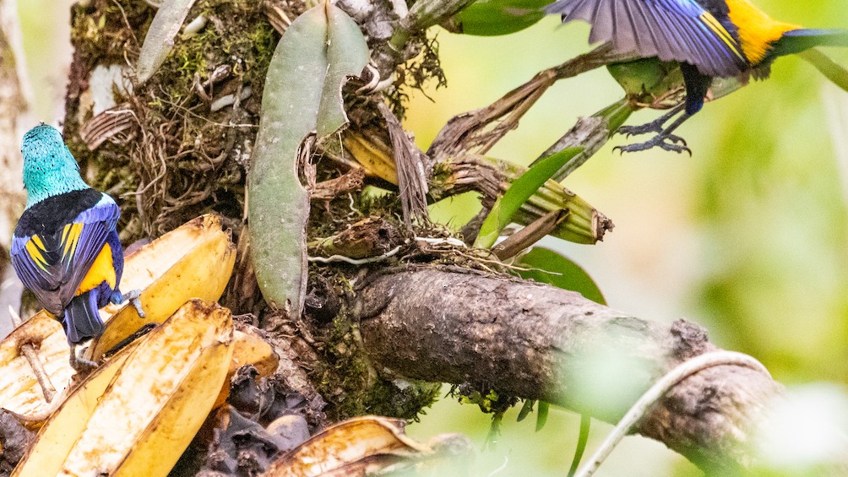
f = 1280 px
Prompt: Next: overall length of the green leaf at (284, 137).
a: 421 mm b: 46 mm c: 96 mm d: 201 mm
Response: c: 96 mm

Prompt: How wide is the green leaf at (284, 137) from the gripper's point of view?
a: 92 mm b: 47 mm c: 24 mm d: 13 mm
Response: c: 24 mm

